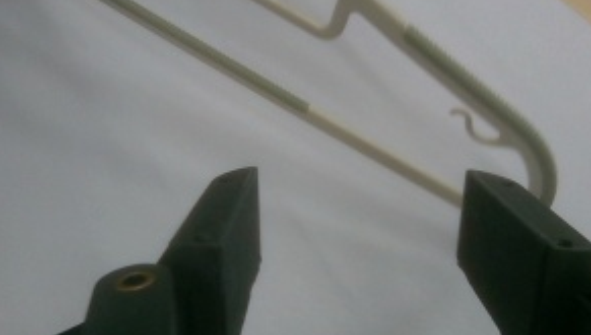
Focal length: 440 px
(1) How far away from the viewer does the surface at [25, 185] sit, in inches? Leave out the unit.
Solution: 9.8
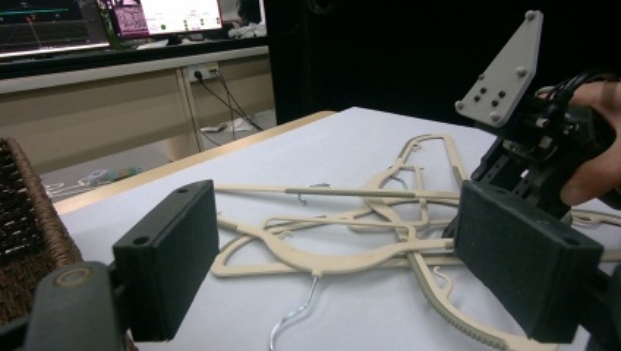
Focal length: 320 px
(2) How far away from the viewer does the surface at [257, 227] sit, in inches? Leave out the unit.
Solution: 13.4
